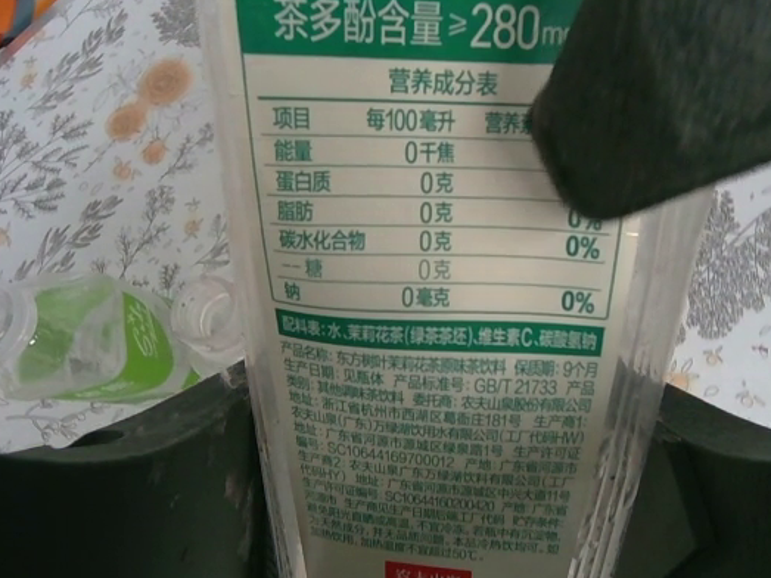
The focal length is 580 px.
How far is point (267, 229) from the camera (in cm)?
6.6
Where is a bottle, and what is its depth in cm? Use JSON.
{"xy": [65, 336], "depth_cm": 25.7}
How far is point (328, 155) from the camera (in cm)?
6.2
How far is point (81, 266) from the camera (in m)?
0.400
